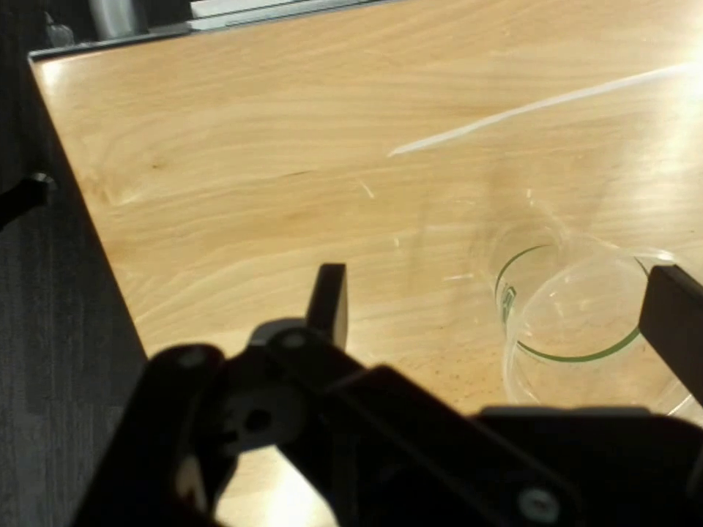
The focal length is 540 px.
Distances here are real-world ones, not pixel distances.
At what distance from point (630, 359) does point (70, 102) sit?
0.36 m

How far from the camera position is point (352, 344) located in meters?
0.33

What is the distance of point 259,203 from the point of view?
299 mm

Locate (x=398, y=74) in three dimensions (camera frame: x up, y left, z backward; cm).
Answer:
(9.7, -2.4, -27.3)

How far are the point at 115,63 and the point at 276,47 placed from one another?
7.8cm

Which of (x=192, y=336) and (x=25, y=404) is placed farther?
(x=25, y=404)

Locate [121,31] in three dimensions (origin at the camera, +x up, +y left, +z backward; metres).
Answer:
(0.113, 0.111, -0.273)

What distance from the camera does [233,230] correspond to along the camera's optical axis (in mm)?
305

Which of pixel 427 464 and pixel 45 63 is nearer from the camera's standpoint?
pixel 427 464

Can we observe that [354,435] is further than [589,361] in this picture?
No

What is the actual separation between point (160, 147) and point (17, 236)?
1103 mm

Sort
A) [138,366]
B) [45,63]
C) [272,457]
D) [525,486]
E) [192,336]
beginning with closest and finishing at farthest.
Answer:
[525,486] < [45,63] < [192,336] < [272,457] < [138,366]

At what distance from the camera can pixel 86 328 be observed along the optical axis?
1.30m

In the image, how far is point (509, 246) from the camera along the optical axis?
31.2 cm

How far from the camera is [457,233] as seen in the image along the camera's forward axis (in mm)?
308

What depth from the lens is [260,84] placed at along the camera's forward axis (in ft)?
0.90

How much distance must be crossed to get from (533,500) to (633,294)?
304 mm

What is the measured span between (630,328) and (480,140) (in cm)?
16.3

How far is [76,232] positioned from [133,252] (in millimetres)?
1011

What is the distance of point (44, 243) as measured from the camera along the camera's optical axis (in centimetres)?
121.5

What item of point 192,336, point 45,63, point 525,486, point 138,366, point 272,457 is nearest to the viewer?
point 525,486

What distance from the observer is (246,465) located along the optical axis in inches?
14.49

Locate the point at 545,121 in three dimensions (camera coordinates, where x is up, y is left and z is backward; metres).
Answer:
(0.077, -0.105, -0.284)
